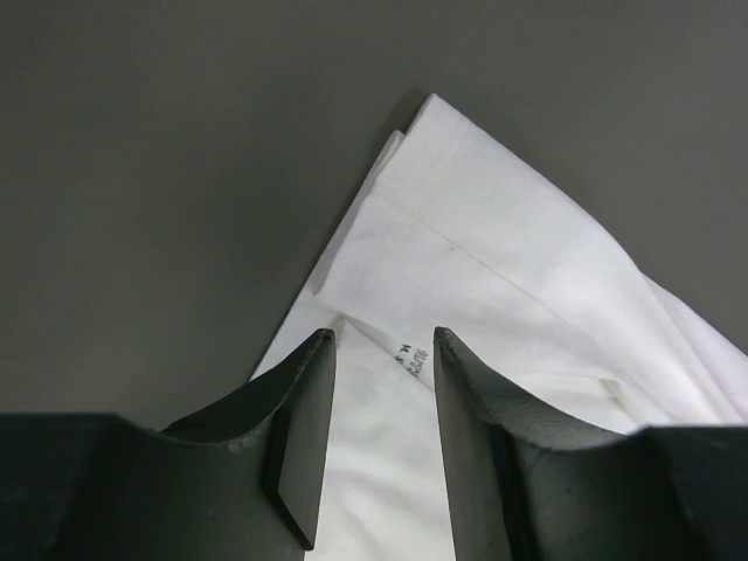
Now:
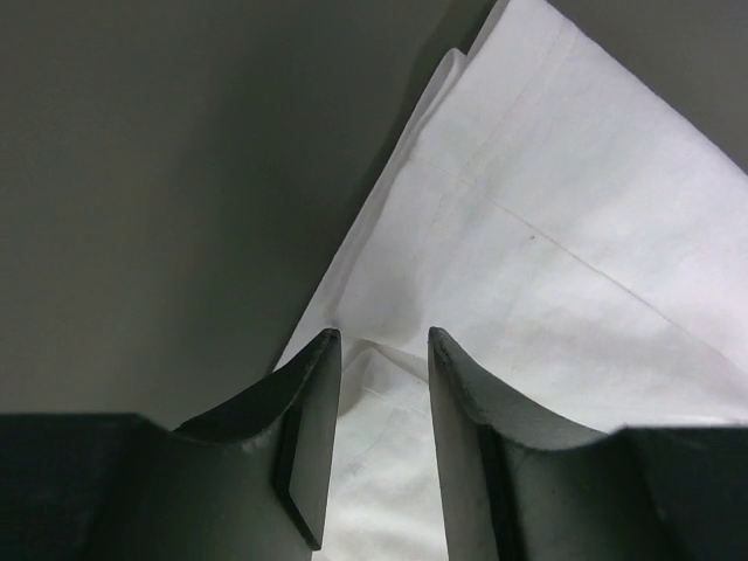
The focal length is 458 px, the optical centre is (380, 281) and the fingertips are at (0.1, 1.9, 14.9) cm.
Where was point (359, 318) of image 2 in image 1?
[336, 298]
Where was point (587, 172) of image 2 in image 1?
[484, 206]
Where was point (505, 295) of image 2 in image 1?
[436, 289]
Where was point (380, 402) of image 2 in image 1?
[350, 360]
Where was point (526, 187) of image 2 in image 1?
[446, 215]
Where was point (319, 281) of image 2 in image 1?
[308, 275]
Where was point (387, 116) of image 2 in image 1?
[356, 167]
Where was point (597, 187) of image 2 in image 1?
[493, 217]
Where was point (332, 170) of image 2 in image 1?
[321, 199]
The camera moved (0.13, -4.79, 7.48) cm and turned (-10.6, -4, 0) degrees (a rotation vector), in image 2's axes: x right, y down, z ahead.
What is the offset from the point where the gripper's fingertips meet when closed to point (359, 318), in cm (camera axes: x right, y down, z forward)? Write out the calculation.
In image 1: (336, 298)
Lens distortion: small
Without the rotation = (336, 298) rotated by (10.6, 4, 0) degrees = (368, 213)
Parallax in y = 213 - 318 = -105 px
Pixels from centre = 213 - 281 = -68 px
Depth = (focal length * move down - pixels from centre * move ahead) / parallax = (458 * (-4.79) - (-68) * 7.48) / (-105) = (-2193.82 - (-508.64)) / (-105) = -1685.18 / (-105) = 16.0 cm
Right of the camera = (x - centre x) * depth / focal length = (359 - 380) * 16.0 / 458 = -0.7 cm
Down from the camera = (y - centre y) * depth / focal length = (318 - 281) * 16.0 / 458 = 1.3 cm
Offset = (right, down, depth) - fingertips = (-0.7, 1.3, 16.0) - (0.1, 1.9, 14.9) = (-0.8, -0.6, 1.1) cm
Is that point where the fingertips would close? maybe
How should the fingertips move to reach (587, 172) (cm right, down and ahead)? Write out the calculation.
In image 1: (484, 206)
Lens distortion: small
Without the rotation = (484, 206) rotated by (10.6, 4, 0) degrees = (524, 113)
Parallax in x = 524 - 587 = -63 px
Pixels from centre = 524 - 380 = 144 px
Depth = (focal length * move right - pixels from centre * move ahead) / parallax = (458 * 0.13 - 144 * 7.48) / (-63) = (59.54 - 1077.12) / (-63) = -1017.58 / (-63) = 16.2 cm
Right of the camera = (x - centre x) * depth / focal length = (587 - 380) * 16.2 / 458 = 7.3 cm
Down from the camera = (y - centre y) * depth / focal length = (172 - 281) * 16.2 / 458 = -3.9 cm
Offset = (right, down, depth) - fingertips = (7.3, -3.9, 16.2) - (0.1, 1.9, 14.9) = (7.2, -5.8, 1.3) cm
Is that point where the fingertips would close? no
